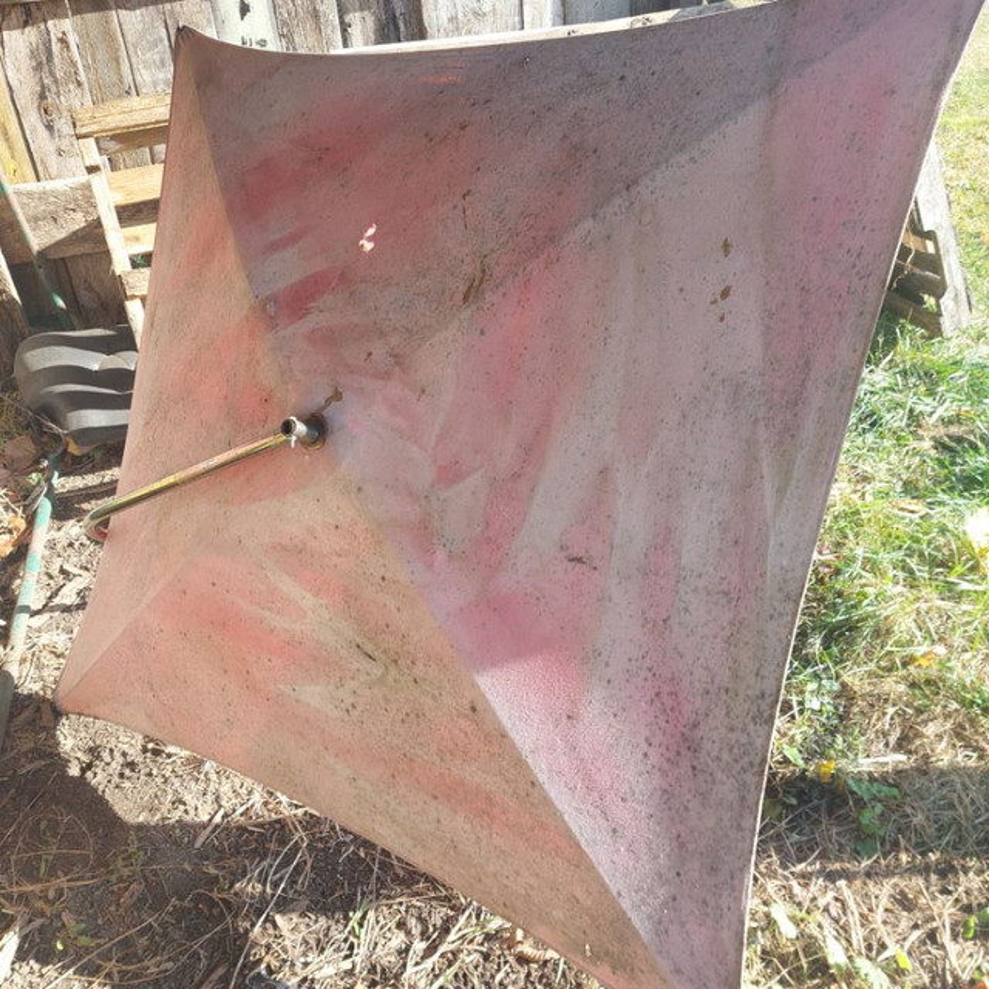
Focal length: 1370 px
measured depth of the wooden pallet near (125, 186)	13.3 feet
